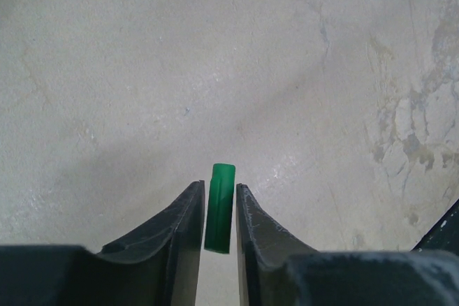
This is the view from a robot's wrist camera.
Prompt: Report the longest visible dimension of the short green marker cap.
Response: 1.5 in

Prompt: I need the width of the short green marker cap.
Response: 0.4 in

